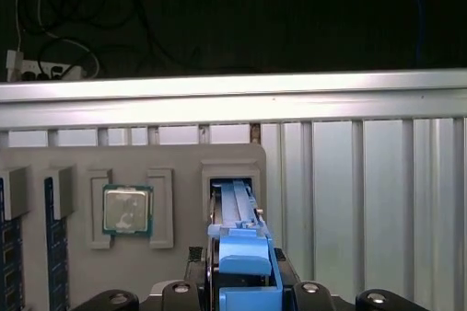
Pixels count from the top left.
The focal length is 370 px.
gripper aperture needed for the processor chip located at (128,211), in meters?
0.037 meters
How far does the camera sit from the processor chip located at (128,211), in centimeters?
Roughly 26.7 centimeters.
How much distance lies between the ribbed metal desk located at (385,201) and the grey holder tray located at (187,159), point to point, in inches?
The distance is about 6.3 inches.
